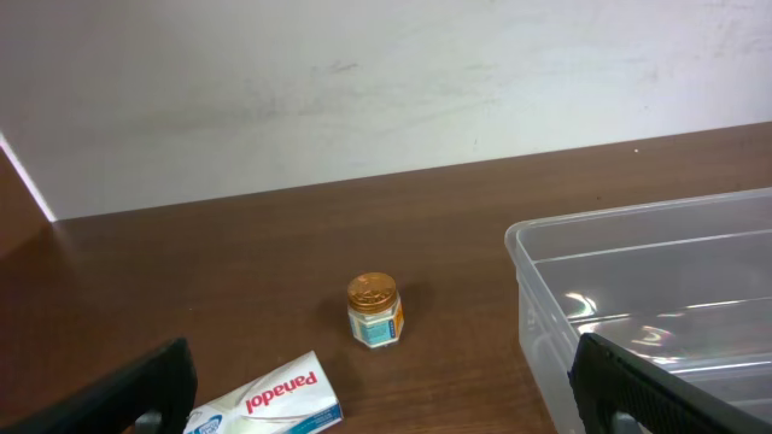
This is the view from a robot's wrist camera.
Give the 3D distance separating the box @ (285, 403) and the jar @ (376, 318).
0.089 m
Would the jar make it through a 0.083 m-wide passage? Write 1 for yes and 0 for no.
1
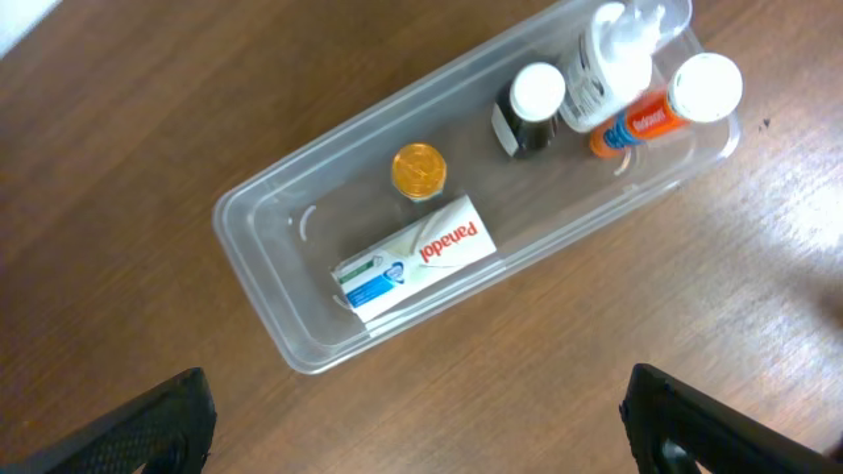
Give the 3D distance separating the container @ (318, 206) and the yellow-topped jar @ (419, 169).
0.109 m
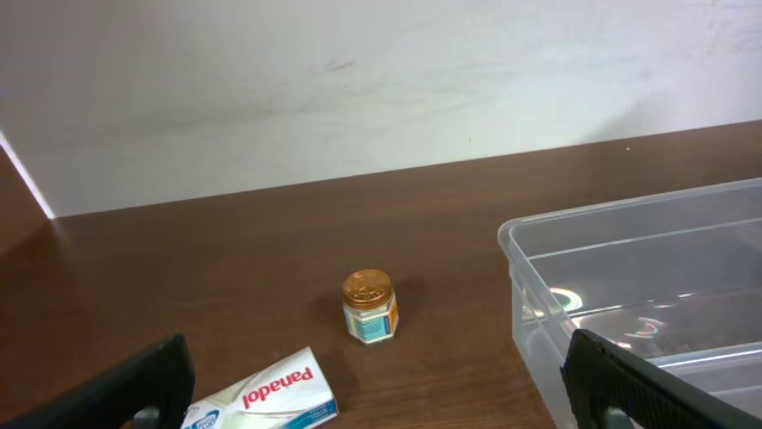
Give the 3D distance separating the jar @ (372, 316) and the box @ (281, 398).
0.088 m
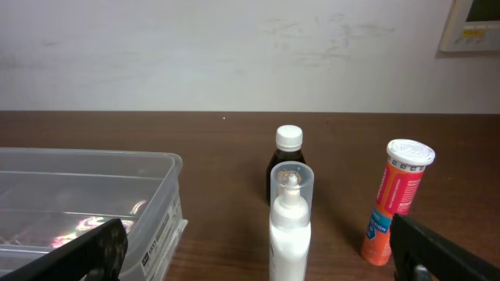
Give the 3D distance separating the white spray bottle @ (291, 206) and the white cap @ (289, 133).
0.128 m
